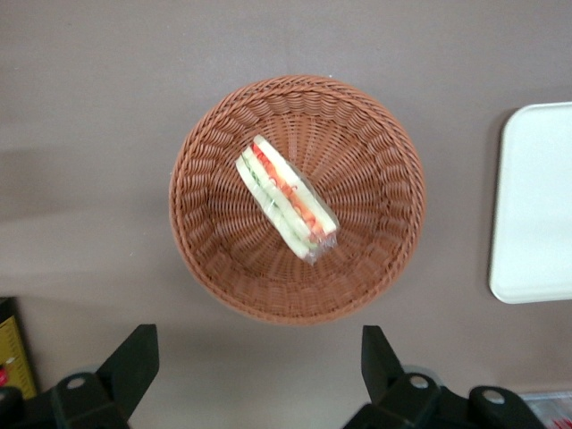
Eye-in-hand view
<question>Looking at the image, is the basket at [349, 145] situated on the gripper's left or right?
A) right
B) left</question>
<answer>A</answer>
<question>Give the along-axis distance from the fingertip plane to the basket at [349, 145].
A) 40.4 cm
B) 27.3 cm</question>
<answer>B</answer>
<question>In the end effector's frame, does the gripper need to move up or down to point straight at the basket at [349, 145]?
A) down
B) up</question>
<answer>B</answer>
